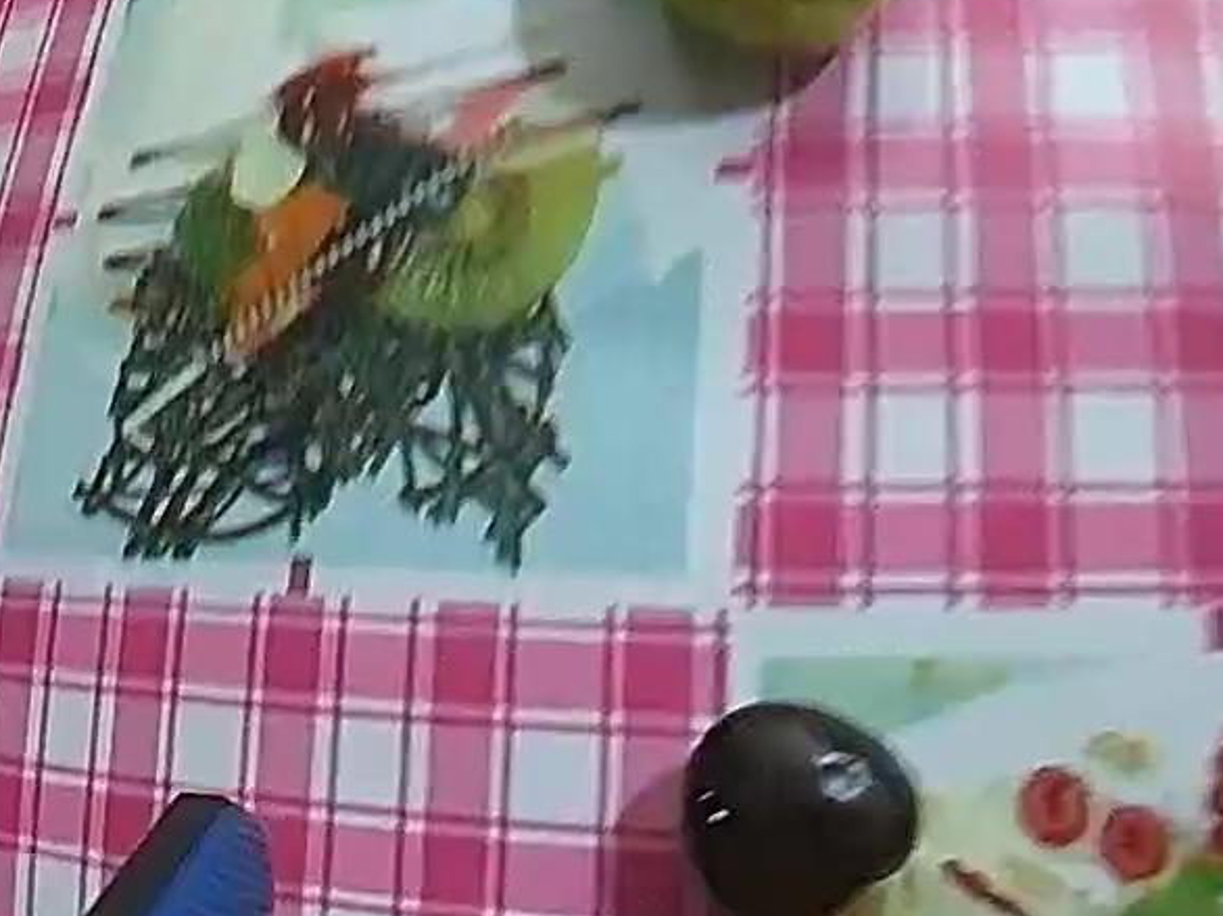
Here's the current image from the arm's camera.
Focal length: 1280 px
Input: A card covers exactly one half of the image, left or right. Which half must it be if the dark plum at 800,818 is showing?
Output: Left.
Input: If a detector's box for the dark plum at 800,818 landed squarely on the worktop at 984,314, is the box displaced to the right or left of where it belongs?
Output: Right.
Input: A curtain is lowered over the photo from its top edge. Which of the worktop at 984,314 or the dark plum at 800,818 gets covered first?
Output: The worktop.
